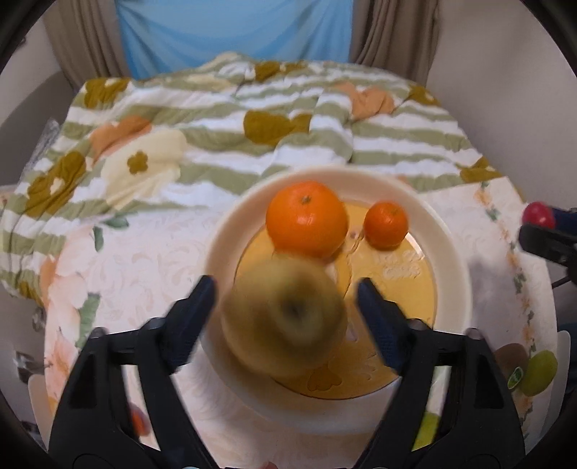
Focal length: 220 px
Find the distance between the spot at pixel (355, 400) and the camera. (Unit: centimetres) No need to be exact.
About 11 centimeters.

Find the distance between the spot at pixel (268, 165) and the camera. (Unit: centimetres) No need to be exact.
About 47 centimeters.

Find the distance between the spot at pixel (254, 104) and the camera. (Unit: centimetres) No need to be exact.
About 65 centimeters.

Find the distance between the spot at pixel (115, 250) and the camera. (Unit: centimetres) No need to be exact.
About 18 centimeters.

